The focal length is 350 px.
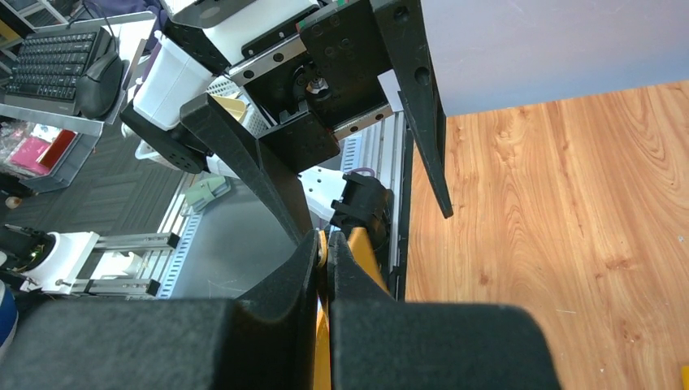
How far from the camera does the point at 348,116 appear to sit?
246mm

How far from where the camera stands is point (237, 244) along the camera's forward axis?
0.718 metres

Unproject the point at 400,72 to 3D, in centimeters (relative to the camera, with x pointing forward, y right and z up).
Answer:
(18.0, 3.0, 6.2)

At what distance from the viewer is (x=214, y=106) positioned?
0.192m

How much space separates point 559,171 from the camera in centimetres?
55.7

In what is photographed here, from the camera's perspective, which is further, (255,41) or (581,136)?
(581,136)

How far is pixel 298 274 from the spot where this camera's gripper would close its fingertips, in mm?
54

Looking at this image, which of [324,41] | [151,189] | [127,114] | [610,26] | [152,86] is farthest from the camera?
[151,189]

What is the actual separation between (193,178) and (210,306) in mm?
942

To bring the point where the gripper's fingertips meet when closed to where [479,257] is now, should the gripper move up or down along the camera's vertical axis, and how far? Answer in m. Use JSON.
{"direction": "down", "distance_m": 0.079}

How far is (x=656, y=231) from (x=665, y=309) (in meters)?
0.105

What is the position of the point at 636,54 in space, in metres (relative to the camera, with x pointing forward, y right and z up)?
(0.580, 0.494, 0.231)

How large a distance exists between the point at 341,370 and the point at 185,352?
0.54 inches

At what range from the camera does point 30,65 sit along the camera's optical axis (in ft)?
2.059

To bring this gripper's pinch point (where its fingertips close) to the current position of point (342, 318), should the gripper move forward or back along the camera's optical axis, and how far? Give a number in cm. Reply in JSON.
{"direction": "back", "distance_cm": 11.5}

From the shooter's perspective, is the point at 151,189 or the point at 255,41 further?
the point at 151,189

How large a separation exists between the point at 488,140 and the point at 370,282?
0.624 meters

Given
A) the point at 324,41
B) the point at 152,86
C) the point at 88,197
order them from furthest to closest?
the point at 88,197 → the point at 152,86 → the point at 324,41

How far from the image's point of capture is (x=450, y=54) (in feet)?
2.088

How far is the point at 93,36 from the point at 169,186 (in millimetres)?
1998

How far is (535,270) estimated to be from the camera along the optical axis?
488mm

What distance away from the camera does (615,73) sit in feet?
1.996

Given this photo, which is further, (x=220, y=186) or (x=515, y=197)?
(x=220, y=186)

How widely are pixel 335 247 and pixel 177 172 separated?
2572mm

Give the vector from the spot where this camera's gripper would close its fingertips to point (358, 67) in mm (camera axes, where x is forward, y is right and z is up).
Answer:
(49, 16, 90)

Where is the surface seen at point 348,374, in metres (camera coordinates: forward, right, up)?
(0.030, 0.001, -0.015)

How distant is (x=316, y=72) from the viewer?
0.710 ft
